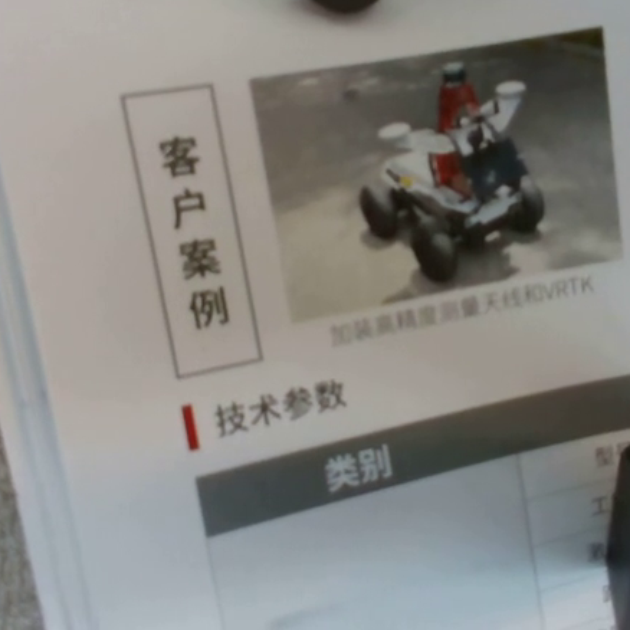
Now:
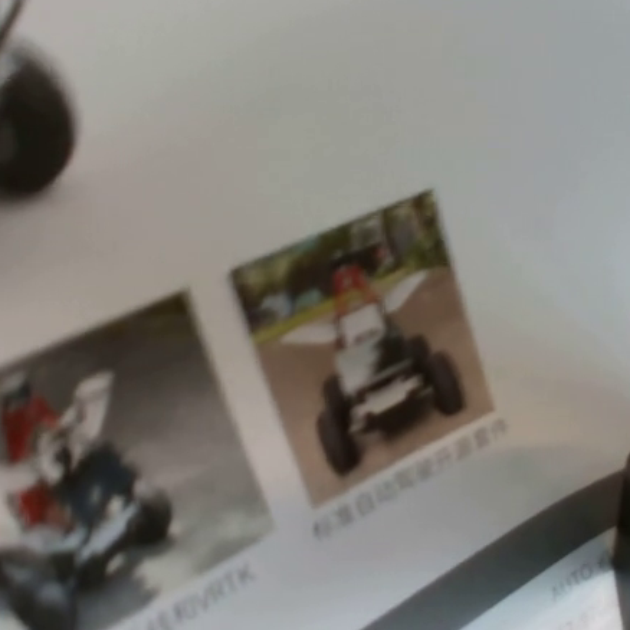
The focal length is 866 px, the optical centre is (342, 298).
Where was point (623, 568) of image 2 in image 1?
on the gripper
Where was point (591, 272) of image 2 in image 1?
out of view
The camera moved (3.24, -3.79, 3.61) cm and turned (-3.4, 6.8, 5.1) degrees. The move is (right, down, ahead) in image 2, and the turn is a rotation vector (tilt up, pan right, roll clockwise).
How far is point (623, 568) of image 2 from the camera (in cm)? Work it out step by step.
Match in image 1: it moves with the camera, so can't triangulate
Depth by eye ≈ 11.0 cm
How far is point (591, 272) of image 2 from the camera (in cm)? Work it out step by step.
Match in image 1: out of view, so can't triangulate
Depth by eye ≈ 11.6 cm
